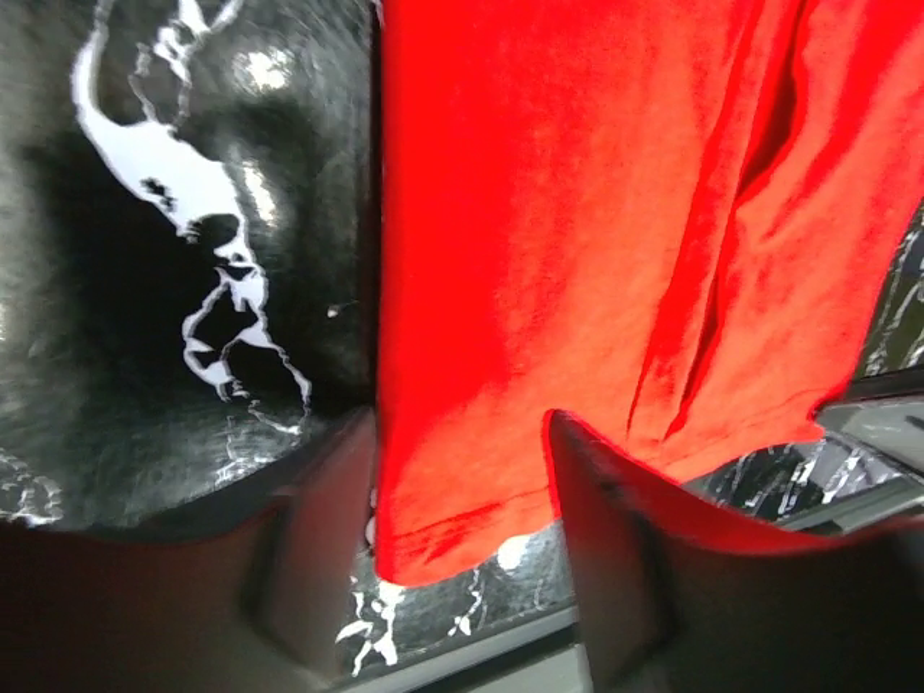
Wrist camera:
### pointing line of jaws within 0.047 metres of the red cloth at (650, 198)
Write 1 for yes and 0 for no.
0

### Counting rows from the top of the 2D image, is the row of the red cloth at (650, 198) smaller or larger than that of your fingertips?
smaller

